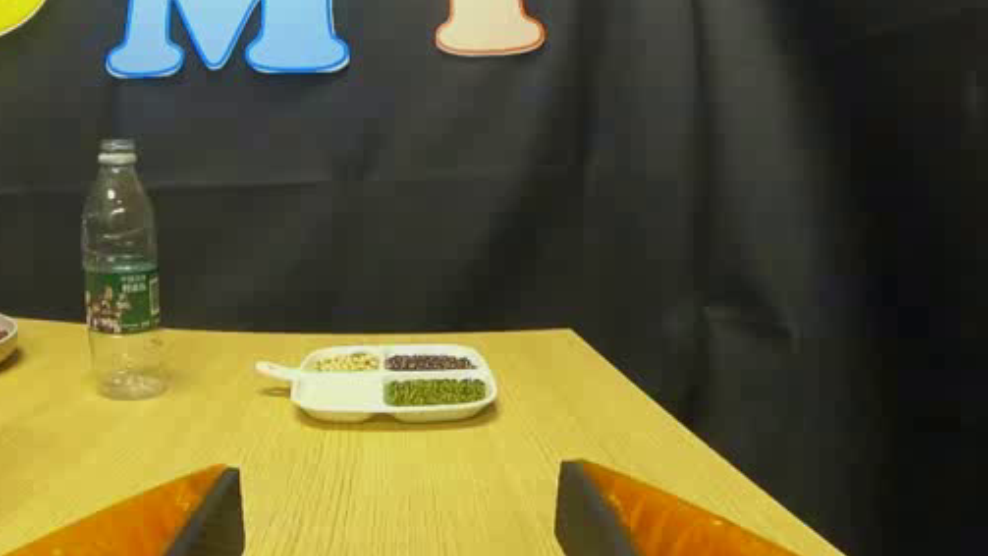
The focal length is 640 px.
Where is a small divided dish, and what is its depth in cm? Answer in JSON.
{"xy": [338, 380], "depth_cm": 45.8}
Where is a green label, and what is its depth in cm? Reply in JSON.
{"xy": [120, 291], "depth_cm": 47.1}
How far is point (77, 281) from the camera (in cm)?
83.7
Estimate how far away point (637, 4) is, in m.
0.89
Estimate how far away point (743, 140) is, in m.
0.77
